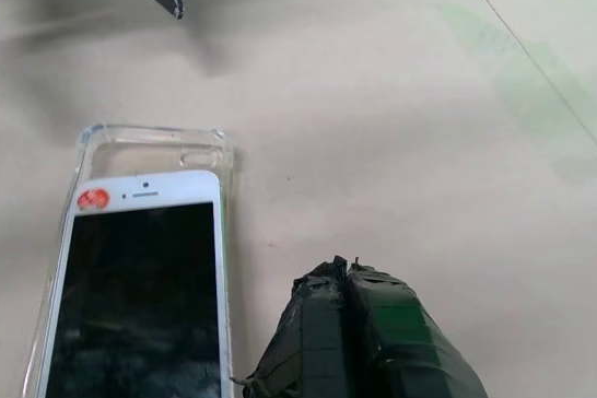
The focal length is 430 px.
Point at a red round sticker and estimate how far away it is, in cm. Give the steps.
Location: (92, 198)
Endpoints: (77, 199), (108, 197)
Size in the image = √((108 − 77)² + (199 − 197)²) = 31 px
Real size ≈ 1.1 cm
Depth = focal length × real size / size in the image = 430 × 1.1 / 31 = 15.3 cm
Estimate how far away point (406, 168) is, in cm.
19.1
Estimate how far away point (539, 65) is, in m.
0.239
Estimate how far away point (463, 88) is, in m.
0.223
